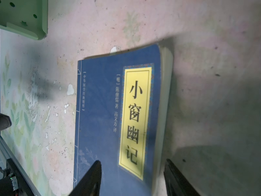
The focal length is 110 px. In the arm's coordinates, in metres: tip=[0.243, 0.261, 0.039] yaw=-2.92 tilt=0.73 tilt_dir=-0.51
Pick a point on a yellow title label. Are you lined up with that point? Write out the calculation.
Yellow title label: pixel (135, 119)
Spot straight below the gripper: (133, 163)
Offset right in the picture ≈ 0.003 m
Offset up in the picture ≈ 0.037 m
Picture right, in the arm's axes = (cos(yaw), sin(yaw)) = (cos(-2.92), sin(-2.92)) = (-0.976, -0.220)
Picture up, in the arm's axes = (-sin(yaw), cos(yaw)) = (0.220, -0.976)
Move = offset right * picture right + offset up * picture up = 0.003 * (-0.976, -0.220) + 0.037 * (0.220, -0.976) = (0.005, -0.037) m
Goal = tip + move = (0.243, 0.261) + (0.005, -0.037) = (0.248, 0.224) m
Distance to move = sqrt(0.005^2 + (-0.037)^2) = 0.037 m
Lined up (within 0.02 m)? 0.037 >= 0.02, so no
